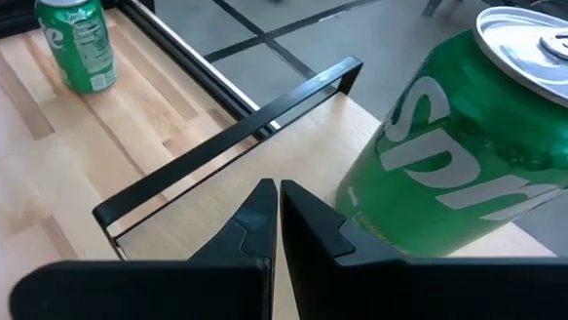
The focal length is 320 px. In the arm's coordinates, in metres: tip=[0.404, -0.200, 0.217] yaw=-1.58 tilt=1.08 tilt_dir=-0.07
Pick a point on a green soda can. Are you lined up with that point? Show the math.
Green soda can: at (461, 164)
Spot straight below the gripper: below the image
Gap right in the image: about 0.064 m
Gap up in the image: about 0.012 m
Image right, in the arm's axes = (cos(yaw), sin(yaw)) = (cos(-1.58), sin(-1.58)) = (-0.009, -1.000)
Image up, in the arm's axes = (-sin(yaw), cos(yaw)) = (1.000, -0.009)
Move = gap right * image right + gap up * image up = 0.064 * (-0.009, -1.000) + 0.012 * (1.000, -0.009) = (0.011, -0.064) m
New position = tip + move = (0.404, -0.200) + (0.011, -0.064) = (0.415, -0.264) m
Distance to move = sqrt(0.011^2 + (-0.064)^2) = 0.065 m
Lined up (within 0.02 m)? 0.065 >= 0.02, so no
